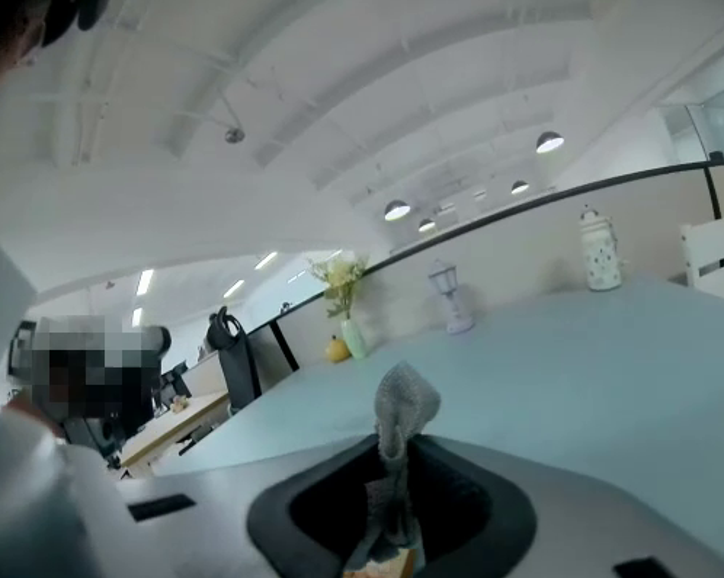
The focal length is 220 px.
### Camera distance of the spot at (317, 270)?
A) 33.1 cm B) 132.1 cm C) 263.8 cm D) 66.1 cm
D

### Camera distance of the spot at (420, 339)?
A) 58.7 cm B) 119.2 cm C) 28.9 cm D) 242.3 cm
A

### Camera distance of the spot at (519, 321)?
A) 39.2 cm B) 24.8 cm
A

### Camera distance of the spot at (409, 445)?
A) 4.1 cm B) 8.2 cm C) 16.6 cm
B

### Camera distance of the spot at (432, 161)?
A) 299.4 cm B) 470.4 cm C) 739.2 cm
B

### Camera distance of the spot at (394, 193)?
A) 333.2 cm B) 534.7 cm
B

